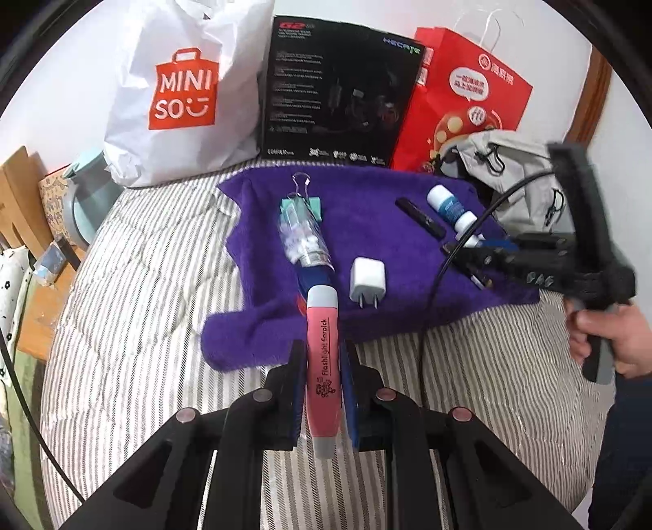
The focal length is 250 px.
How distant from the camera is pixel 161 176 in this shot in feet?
0.900

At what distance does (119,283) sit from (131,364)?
94mm

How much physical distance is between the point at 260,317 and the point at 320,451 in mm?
90

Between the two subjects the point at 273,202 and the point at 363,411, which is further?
the point at 273,202

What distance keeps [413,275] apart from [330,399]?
0.178 meters

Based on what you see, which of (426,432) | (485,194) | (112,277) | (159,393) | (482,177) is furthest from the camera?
(485,194)

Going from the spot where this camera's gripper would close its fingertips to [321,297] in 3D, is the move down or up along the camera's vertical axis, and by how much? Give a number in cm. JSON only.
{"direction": "up", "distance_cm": 2.7}

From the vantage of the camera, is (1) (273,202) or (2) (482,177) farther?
(2) (482,177)

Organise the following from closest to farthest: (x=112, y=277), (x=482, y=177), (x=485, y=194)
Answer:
(x=112, y=277) → (x=482, y=177) → (x=485, y=194)

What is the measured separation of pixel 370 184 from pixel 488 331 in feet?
0.769

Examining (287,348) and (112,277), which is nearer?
(287,348)

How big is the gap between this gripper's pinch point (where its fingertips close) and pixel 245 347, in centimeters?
5.2

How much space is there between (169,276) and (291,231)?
12.8 cm

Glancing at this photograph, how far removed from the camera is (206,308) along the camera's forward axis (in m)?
0.200

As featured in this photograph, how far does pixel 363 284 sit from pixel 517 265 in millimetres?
125

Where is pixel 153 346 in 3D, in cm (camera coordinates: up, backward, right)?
(-5.3, -17.1, -14.2)

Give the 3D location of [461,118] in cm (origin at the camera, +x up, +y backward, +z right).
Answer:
(25.7, -28.2, 21.8)

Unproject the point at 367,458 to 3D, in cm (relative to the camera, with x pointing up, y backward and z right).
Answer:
(-12.5, -14.4, 3.2)

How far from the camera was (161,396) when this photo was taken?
147 mm

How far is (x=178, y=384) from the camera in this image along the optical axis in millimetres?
157

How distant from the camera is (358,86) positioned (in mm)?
267

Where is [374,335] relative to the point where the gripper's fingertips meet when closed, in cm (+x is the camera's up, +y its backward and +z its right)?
(-0.7, -6.2, 4.2)

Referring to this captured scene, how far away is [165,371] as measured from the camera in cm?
16.0

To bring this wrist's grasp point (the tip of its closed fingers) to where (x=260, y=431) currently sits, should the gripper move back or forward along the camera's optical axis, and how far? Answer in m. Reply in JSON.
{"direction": "back", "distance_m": 0.063}

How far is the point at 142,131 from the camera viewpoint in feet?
0.687

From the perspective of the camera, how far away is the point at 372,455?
0.479 ft

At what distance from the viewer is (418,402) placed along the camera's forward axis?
0.571ft
